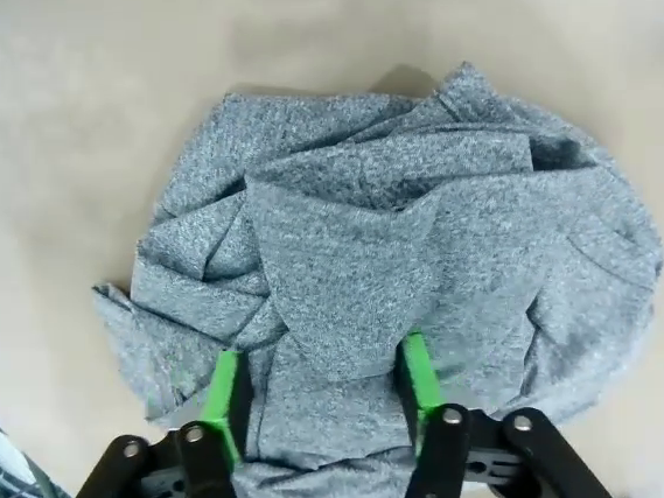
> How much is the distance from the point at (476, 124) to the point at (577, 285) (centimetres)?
Around 7.3 cm, point to point.
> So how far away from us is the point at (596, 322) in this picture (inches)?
About 5.3 in from the camera.
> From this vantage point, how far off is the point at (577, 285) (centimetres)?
13.4 cm from the camera.
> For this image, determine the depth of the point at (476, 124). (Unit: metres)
0.106 m or so.
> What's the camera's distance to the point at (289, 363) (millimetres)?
Approximately 135 mm.
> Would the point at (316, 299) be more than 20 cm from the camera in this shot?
No.
